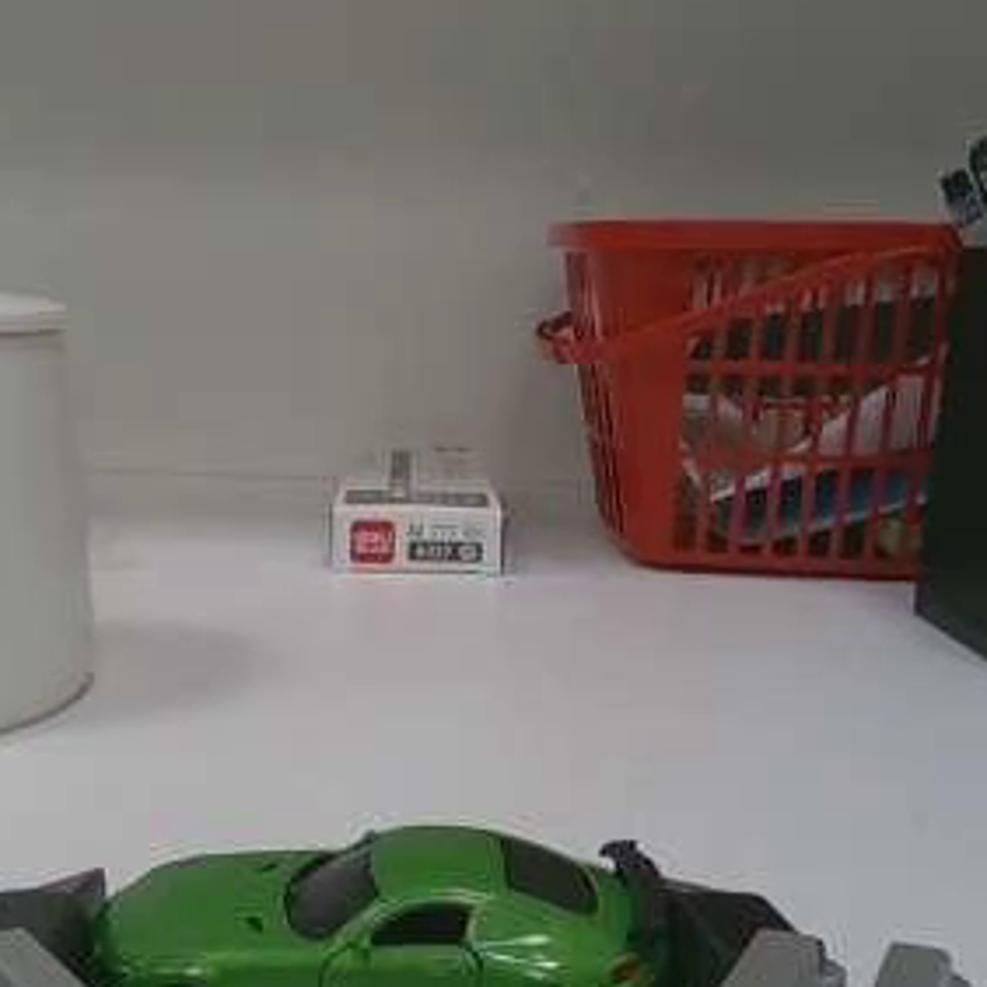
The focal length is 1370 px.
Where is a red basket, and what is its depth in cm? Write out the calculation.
Pixel: (757, 358)
Edge pixels: (738, 567), (751, 221)
Size in the image = √((751 − 738)² + (567 − 221)²) = 346 px
Real size ≈ 11.4 cm
Depth = focal length × real size / size in the image = 1370 × 11.4 / 346 = 45.1 cm
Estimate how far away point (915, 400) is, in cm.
42.9
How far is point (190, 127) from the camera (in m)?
0.61
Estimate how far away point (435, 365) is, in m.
0.62
